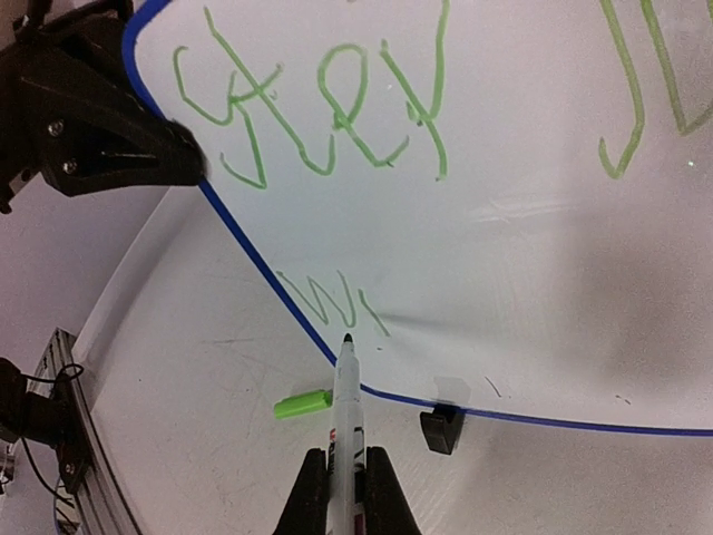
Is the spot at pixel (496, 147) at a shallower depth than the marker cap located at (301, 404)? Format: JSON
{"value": true}
